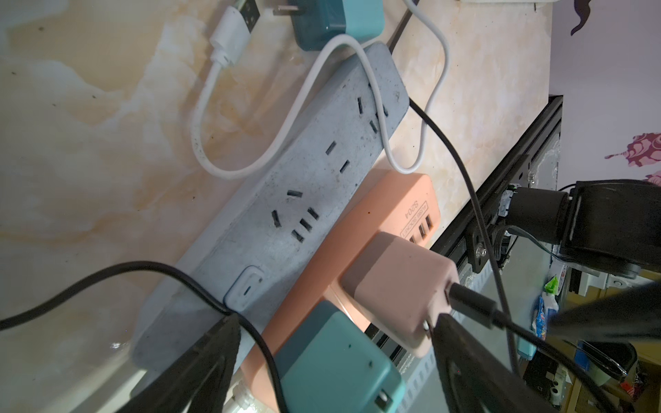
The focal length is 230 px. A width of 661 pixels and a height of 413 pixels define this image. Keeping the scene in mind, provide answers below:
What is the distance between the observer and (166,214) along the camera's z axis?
9.9cm

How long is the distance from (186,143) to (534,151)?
1.705 ft

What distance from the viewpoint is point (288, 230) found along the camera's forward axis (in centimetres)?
10.5

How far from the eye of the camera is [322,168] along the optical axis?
0.112m

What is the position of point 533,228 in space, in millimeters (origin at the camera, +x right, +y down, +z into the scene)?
(249, 32, 284)

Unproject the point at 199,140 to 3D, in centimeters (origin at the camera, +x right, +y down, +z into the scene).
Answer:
(-5.4, -2.3, 9.4)

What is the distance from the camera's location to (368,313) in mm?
112

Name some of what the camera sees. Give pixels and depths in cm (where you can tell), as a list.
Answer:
- laptop charger (397, 289): 10.5 cm
- white USB cable (197, 125)
- black cable (468, 300)
- orange power strip (389, 203): 15.4 cm
- loose teal adapter (336, 21): 10.8 cm
- grey power strip (303, 186): 10.7 cm

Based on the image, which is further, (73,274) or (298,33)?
(298,33)

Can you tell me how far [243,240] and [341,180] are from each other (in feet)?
0.179

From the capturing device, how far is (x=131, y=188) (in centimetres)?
9.1

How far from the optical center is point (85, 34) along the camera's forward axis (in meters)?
0.078

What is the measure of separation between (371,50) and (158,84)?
10.0cm

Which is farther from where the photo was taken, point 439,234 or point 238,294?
point 439,234

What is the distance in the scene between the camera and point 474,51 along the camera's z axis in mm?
241

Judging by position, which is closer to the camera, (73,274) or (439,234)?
(73,274)

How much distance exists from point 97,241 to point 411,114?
0.667ft

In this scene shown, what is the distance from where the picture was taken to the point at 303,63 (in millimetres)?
128
